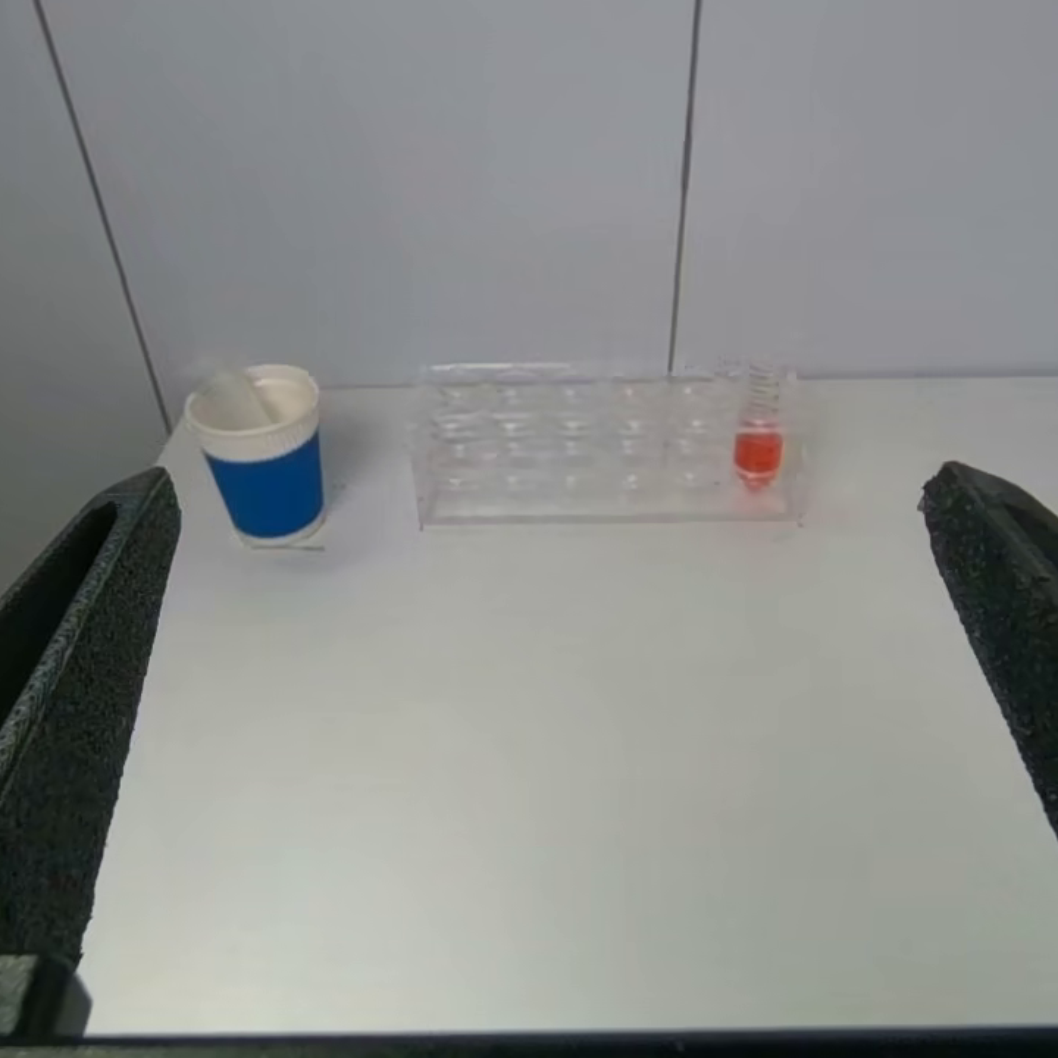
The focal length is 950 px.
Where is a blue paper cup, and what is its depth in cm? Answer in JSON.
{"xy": [265, 460], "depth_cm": 55.2}
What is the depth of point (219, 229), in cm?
67.5
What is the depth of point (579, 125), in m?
0.612
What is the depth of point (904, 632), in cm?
52.1
